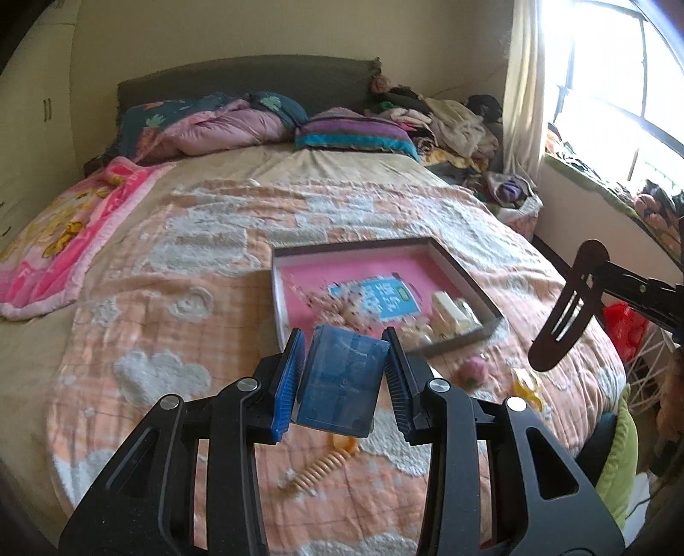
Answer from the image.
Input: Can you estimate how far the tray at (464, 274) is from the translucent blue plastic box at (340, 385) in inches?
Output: It's about 15 inches.
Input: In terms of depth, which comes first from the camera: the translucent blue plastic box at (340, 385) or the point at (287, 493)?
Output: The translucent blue plastic box at (340, 385), I think.
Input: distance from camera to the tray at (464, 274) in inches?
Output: Maybe 16 inches.
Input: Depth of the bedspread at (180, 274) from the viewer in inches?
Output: 15 inches or so.
